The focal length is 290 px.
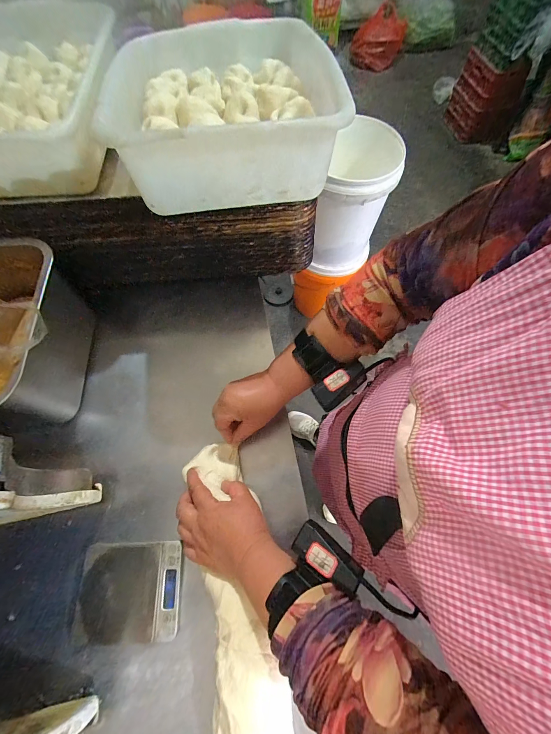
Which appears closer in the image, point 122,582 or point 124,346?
point 122,582

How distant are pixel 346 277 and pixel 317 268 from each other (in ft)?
0.46

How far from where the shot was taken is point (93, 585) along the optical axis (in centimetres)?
36.5

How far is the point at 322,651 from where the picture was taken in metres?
0.23

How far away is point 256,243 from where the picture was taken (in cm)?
47.9

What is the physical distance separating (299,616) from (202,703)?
0.23 meters

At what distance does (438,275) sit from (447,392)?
0.13 metres

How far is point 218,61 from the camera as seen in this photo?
1.492 feet

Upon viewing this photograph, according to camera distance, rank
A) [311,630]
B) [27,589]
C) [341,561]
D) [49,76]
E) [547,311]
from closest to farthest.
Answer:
1. [547,311]
2. [311,630]
3. [341,561]
4. [27,589]
5. [49,76]

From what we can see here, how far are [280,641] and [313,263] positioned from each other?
105.0 cm

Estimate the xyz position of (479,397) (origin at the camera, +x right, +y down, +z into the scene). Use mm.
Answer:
(126, 19, 180)

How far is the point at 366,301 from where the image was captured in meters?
0.33

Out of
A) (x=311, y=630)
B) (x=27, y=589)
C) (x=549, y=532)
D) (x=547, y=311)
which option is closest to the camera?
(x=549, y=532)

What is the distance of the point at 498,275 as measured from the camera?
0.639 ft

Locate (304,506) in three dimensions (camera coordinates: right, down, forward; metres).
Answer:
(0.041, 0.201, 0.421)

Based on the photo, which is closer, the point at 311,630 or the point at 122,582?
the point at 311,630

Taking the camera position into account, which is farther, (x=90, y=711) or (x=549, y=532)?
(x=90, y=711)

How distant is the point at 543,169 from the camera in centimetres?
18.9

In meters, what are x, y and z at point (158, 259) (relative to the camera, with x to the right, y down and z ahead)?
(-0.199, -0.182, 0.492)

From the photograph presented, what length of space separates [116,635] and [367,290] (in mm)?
503

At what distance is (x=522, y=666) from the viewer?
0.442 feet

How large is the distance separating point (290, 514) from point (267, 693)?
17.4 centimetres

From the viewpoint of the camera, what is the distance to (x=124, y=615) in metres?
0.36
